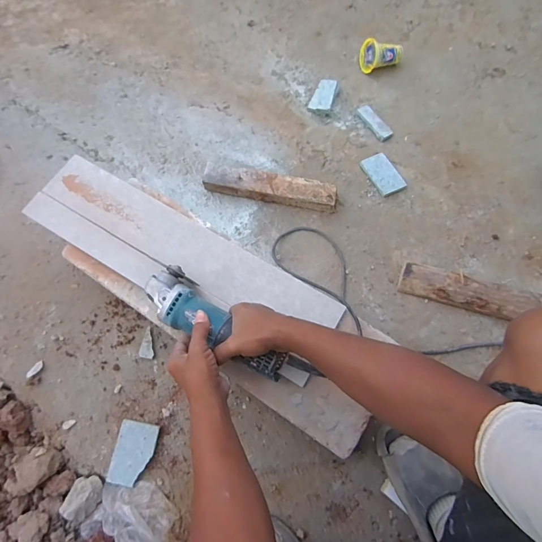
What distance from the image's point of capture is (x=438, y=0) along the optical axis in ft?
3.319

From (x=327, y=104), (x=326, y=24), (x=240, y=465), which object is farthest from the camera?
(x=326, y=24)

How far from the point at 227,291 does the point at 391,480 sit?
1.338 ft

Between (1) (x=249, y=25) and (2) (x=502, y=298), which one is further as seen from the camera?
(1) (x=249, y=25)

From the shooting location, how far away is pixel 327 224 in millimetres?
766

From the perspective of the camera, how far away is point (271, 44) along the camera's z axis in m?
0.962

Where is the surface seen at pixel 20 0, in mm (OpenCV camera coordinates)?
(-736, -794, 1053)

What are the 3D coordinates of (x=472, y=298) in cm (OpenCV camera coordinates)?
(37.3, 5.1, 66.6)

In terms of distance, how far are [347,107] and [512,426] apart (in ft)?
2.634

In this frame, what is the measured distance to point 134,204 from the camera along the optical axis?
67.1cm

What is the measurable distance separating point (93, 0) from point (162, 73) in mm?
375

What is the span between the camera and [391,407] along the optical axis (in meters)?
0.358

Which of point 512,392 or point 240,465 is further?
point 240,465

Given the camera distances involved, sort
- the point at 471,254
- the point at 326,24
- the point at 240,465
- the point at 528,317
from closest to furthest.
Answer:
the point at 528,317 → the point at 240,465 → the point at 471,254 → the point at 326,24

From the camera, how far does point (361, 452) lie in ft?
2.043

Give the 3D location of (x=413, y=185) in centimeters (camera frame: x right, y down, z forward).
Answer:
(31.4, -18.8, 78.8)

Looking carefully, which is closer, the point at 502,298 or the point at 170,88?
the point at 502,298

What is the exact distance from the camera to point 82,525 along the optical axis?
1.974ft

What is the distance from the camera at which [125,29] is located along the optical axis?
1.003 metres

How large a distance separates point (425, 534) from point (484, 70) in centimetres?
101.8

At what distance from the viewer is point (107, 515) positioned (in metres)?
0.597

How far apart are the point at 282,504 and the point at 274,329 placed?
13.88 inches

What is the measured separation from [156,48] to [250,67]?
26.7 cm
